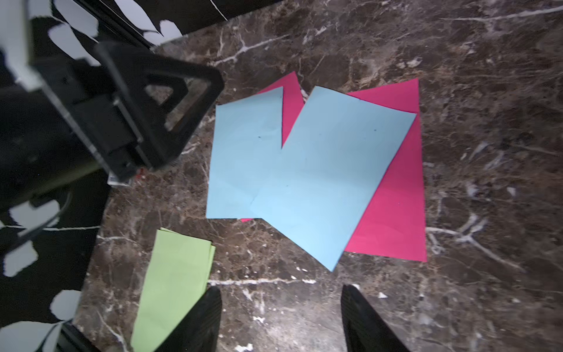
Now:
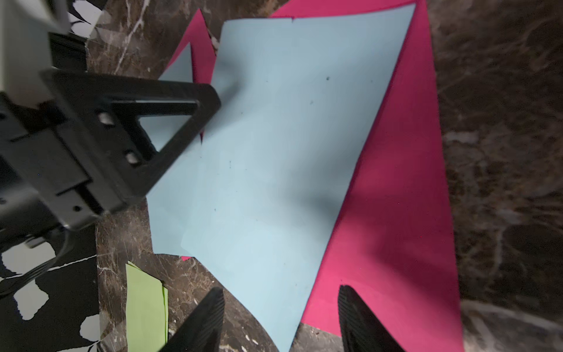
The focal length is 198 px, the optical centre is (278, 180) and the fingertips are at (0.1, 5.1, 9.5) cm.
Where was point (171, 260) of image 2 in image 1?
[227, 222]
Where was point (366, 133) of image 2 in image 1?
[391, 158]
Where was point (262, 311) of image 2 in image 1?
[314, 247]
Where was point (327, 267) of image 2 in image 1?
[364, 218]
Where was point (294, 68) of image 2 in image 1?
[356, 121]
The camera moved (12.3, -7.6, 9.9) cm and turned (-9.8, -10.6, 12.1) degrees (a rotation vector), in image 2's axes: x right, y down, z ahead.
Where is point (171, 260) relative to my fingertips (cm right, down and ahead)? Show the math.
Match in image 1: (227, 222)
Lens distortion: small
With the camera's turn undone = (227, 222) rotated by (9.8, 10.6, -12.1) degrees = (271, 193)
Disparity in x = 271 - 171 = 100 px
Pixels from centre = 271 - 278 = -7 px
Depth = (focal length * move right - pixels from centre * move ahead) / disparity = (198 * 12.3 - (-7) * 9.9) / 100 = (2435.4 - (-69.3)) / 100 = 2504.7 / 100 = 25.0 cm
Right of the camera ~ -13.5 cm
Down from the camera ~ 9.4 cm
Offset = (right, down, depth) - fingertips = (-13.5, 9.4, 25.0) - (0.1, 5.1, 9.5) = (-13.6, 4.3, 15.5) cm
Is that point where the fingertips would close? no
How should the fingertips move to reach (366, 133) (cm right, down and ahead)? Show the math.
Match in image 1: (391, 158)
Lens distortion: small
With the camera's turn undone = (391, 158) rotated by (9.8, 10.6, -12.1) degrees = (440, 85)
Disparity in x = 440 - 366 = 74 px
Pixels from centre = 440 - 278 = 162 px
Depth = (focal length * move right - pixels from centre * move ahead) / disparity = (198 * 12.3 - 162 * 9.9) / 74 = (2435.4 - 1603.8) / 74 = 831.6 / 74 = 11.2 cm
Right of the camera = (x - centre x) * depth / focal length = (366 - 278) * 11.2 / 198 = 5.0 cm
Down from the camera = (y - centre y) * depth / focal length = (133 - 180) * 11.2 / 198 = -2.7 cm
Offset = (right, down, depth) - fingertips = (5.0, -2.7, 11.2) - (0.1, 5.1, 9.5) = (4.9, -7.8, 1.7) cm
Is that point where the fingertips would close? no
